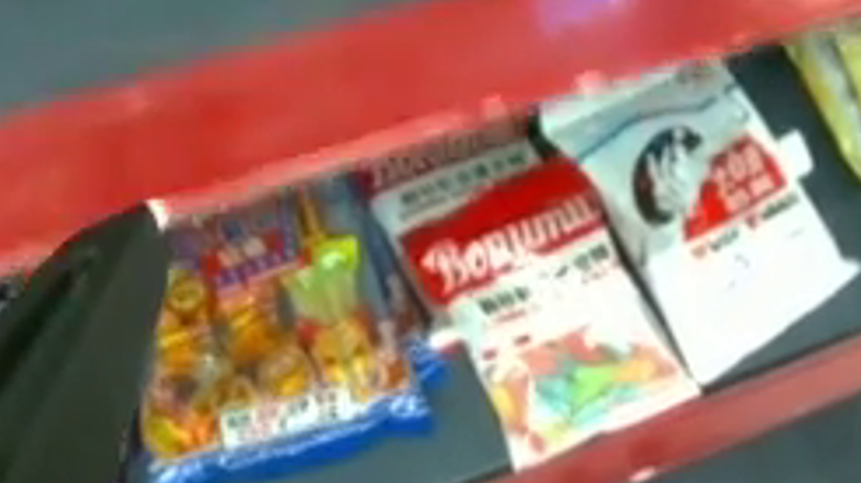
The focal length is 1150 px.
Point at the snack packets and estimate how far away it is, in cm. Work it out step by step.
Pixel: (582, 302)
Edge pixels: (482, 193), (606, 432)
Size in pixels = √((606 - 482)² + (432 - 193)²) = 269 px
Real size ≈ 16.5 cm
Distance = focal length · real size / size in pixels = 1150 · 16.5 / 269 = 70.5 cm
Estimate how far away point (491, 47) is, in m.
0.322
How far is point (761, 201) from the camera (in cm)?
73.5
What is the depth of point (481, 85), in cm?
32.6
